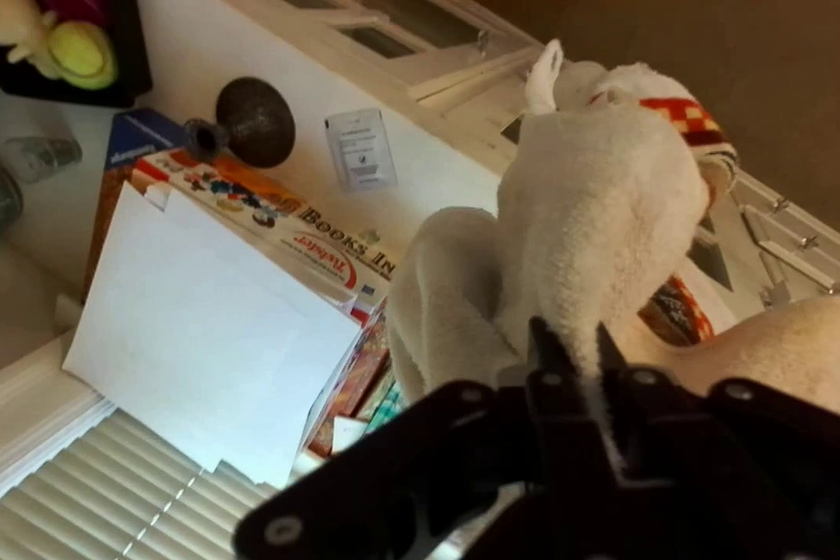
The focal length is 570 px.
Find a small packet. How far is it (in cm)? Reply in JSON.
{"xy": [359, 148], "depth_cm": 59.1}
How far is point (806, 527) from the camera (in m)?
0.075
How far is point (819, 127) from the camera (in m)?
1.413
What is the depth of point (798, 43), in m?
1.349
